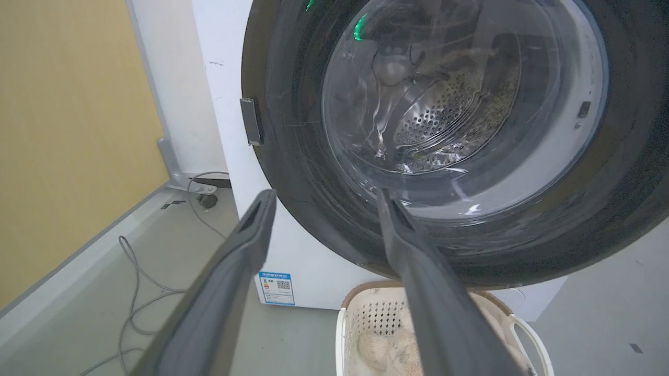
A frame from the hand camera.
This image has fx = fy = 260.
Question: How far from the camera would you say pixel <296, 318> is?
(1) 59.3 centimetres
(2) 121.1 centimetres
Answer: (1) 59.3 centimetres

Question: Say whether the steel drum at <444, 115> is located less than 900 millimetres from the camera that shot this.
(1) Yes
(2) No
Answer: (1) Yes

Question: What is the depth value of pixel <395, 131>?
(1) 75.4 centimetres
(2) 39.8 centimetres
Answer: (2) 39.8 centimetres

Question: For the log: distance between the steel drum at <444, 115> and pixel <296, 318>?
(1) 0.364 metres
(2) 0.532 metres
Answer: (2) 0.532 metres

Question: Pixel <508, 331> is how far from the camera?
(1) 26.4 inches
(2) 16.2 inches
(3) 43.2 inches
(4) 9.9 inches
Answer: (2) 16.2 inches

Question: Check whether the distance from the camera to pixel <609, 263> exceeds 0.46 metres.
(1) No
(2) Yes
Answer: (2) Yes

